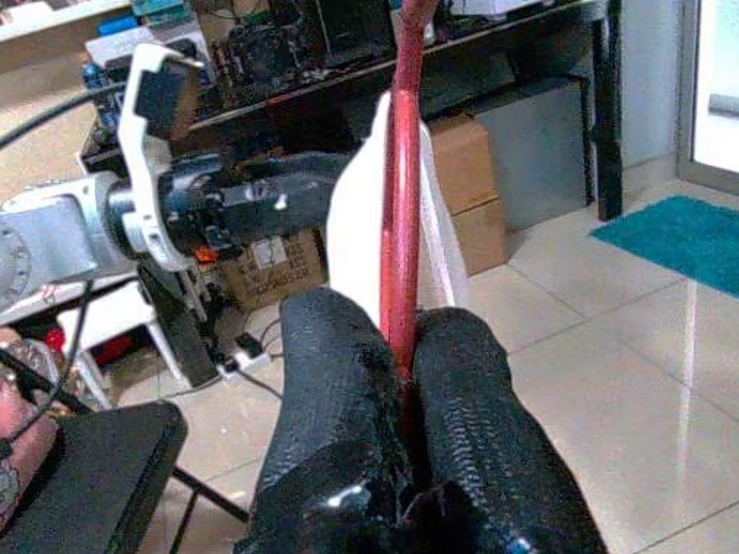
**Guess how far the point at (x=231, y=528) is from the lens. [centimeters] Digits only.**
118.3

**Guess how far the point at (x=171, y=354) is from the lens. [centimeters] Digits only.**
164.9

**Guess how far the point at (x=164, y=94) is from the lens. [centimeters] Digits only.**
30.1

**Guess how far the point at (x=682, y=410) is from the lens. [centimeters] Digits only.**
112.8

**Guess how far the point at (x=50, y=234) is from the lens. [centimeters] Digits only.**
32.3

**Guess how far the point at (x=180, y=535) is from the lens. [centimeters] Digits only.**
102.0

